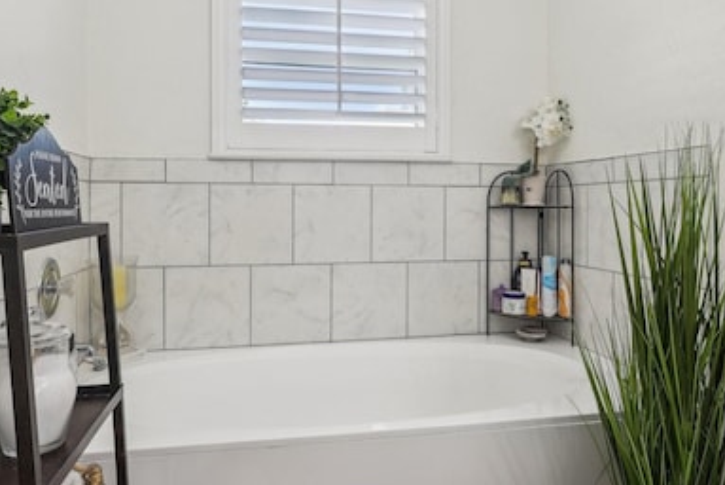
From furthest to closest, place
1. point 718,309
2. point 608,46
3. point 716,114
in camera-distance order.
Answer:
point 608,46, point 716,114, point 718,309

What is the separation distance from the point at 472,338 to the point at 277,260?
0.85 metres

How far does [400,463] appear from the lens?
146cm

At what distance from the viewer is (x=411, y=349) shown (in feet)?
7.61

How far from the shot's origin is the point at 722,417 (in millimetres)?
1264

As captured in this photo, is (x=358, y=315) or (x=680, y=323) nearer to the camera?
(x=680, y=323)

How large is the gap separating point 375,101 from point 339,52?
24 cm

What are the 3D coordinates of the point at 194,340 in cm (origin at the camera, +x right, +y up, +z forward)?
(-63, -36, 227)

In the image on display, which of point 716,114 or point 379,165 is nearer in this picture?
point 716,114

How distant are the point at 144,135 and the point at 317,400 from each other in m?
1.17

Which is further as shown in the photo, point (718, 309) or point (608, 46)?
point (608, 46)

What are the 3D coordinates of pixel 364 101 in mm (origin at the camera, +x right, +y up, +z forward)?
(9, 560, 2336)

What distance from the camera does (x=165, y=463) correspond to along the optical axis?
54.5 inches

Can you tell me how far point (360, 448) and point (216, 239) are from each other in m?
1.11

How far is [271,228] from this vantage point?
2.31 metres

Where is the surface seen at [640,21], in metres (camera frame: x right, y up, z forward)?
(0.93, 0.74, 1.94)

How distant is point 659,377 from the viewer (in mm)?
1248

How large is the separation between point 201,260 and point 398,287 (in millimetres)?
772

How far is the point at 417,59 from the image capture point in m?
2.38

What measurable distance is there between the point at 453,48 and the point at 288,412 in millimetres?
1568

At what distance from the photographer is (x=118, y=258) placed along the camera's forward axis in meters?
2.17

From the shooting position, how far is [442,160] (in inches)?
94.8

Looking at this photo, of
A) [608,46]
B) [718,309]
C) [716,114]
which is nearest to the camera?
[718,309]
